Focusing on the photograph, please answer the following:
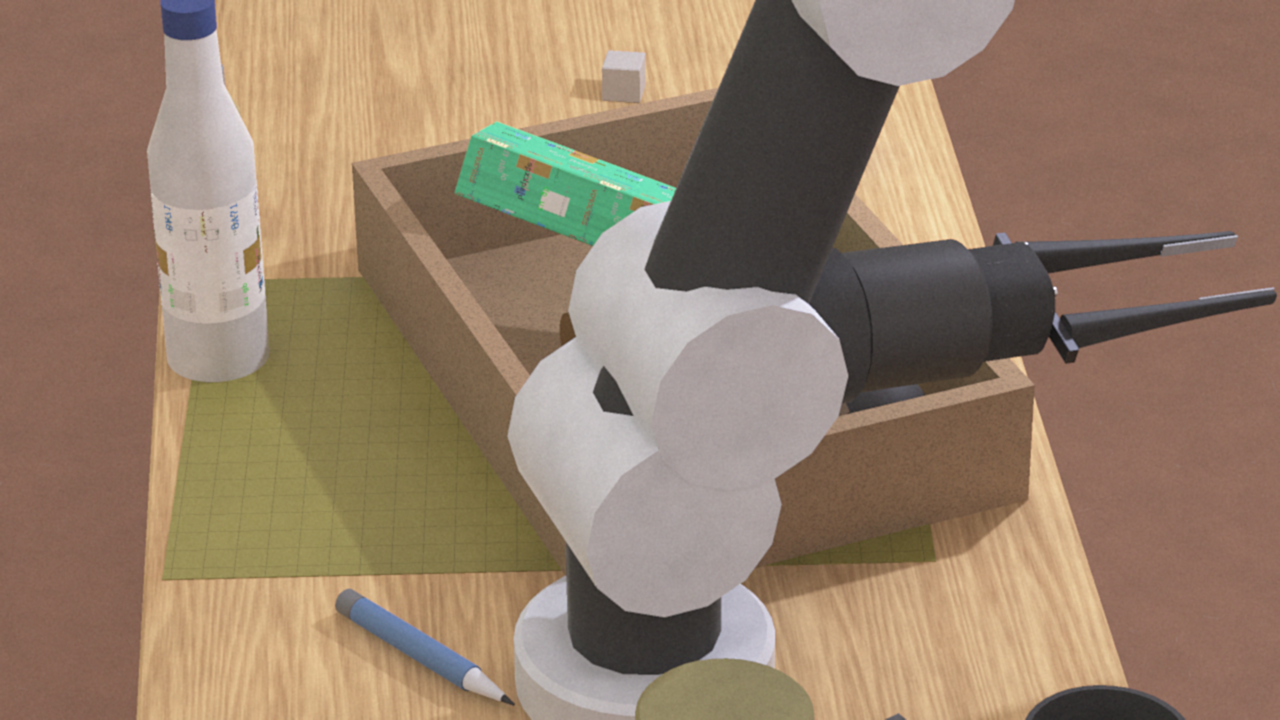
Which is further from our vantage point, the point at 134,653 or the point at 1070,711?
the point at 134,653

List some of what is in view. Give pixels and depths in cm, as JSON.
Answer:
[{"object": "bottle", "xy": [205, 209], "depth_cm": 204.0}, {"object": "marker", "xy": [417, 645], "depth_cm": 186.5}]

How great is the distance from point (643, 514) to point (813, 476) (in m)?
0.216

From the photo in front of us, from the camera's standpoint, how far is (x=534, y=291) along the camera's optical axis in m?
2.179

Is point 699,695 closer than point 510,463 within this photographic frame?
Yes

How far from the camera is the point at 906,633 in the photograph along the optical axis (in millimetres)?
1890

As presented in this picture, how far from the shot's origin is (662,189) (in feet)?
6.879

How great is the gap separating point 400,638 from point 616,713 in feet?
0.477

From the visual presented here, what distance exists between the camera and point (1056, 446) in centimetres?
332.9

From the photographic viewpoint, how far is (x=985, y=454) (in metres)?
1.963

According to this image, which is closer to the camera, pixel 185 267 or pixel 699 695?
pixel 699 695

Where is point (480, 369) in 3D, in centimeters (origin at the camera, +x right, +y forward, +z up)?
(-8.8, 200.3, -0.5)

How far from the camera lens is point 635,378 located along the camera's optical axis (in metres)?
1.716

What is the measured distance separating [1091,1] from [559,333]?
206.9 cm

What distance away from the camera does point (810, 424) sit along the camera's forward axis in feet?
5.702

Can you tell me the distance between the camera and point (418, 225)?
6.902ft

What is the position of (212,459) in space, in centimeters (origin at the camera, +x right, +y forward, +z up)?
(-24.0, 203.3, -5.6)

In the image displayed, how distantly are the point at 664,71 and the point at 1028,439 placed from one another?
21.52 inches
